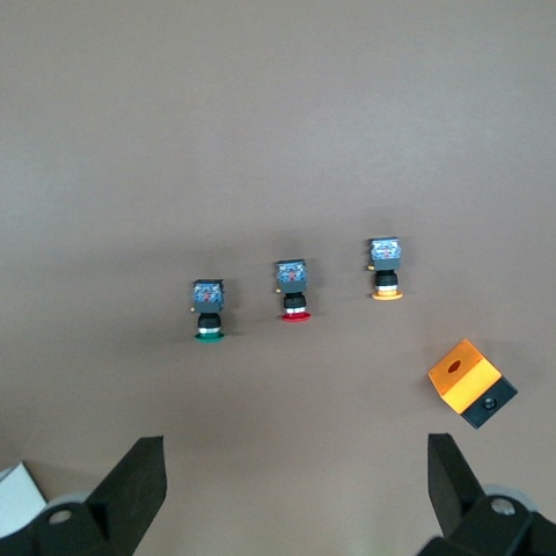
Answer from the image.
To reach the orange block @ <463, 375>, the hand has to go right.
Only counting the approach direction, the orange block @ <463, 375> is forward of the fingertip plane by 14.5 in.
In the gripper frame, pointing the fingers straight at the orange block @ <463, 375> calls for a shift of 7.1 in to the right and 3.9 in down.
